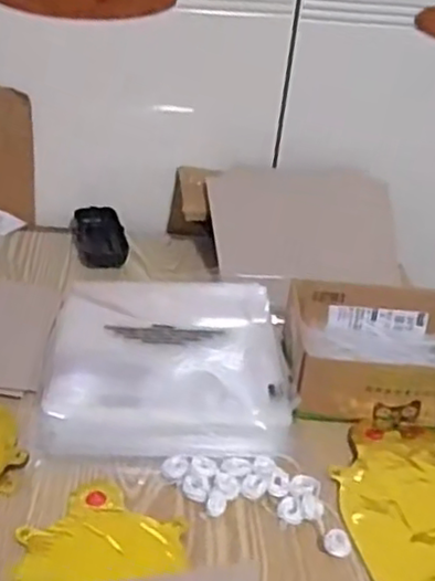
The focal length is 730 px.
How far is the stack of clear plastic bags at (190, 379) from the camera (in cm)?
68.5
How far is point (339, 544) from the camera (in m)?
0.52
